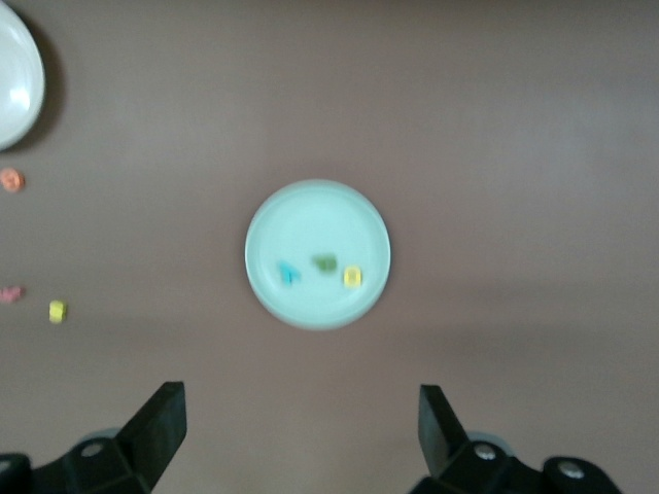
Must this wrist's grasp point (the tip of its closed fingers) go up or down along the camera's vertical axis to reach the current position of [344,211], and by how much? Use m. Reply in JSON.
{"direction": "up", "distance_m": 0.111}

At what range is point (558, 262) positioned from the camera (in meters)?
0.566

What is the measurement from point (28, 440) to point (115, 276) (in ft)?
0.996

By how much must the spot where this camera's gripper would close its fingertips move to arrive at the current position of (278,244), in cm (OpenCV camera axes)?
(-6.4, -6.6, 39.5)

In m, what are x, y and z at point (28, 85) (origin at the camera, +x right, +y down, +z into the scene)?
(-0.403, -0.216, 0.524)

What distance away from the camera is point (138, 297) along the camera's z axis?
577mm

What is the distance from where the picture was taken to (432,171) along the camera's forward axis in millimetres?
548

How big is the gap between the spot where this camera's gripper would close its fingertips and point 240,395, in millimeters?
481

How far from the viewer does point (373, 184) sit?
55.1cm

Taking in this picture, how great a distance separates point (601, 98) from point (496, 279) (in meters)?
0.281

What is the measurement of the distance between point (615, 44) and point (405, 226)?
365 millimetres

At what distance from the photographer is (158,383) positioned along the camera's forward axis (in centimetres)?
59.6

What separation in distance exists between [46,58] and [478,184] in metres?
0.608

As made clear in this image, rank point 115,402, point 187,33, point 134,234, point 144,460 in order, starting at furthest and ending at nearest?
1. point 115,402
2. point 134,234
3. point 187,33
4. point 144,460

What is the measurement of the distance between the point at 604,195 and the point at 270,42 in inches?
19.86

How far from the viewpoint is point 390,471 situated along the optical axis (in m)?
0.615

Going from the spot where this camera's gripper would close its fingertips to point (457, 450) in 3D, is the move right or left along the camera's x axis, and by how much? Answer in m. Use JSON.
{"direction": "right", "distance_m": 0.046}

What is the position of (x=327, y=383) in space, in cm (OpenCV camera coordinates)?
(-0.6, 20.1, 59.4)

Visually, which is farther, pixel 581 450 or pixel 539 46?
pixel 581 450

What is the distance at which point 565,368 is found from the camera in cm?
58.9

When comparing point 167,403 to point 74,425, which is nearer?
point 167,403

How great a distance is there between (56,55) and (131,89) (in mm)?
107

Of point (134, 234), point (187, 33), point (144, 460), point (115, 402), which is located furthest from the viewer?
point (115, 402)

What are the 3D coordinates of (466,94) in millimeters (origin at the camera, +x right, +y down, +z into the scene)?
(181, -208, 533)

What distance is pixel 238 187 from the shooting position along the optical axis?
1.815 feet

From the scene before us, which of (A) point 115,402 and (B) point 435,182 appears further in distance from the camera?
(A) point 115,402

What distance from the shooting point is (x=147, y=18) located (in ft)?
1.710
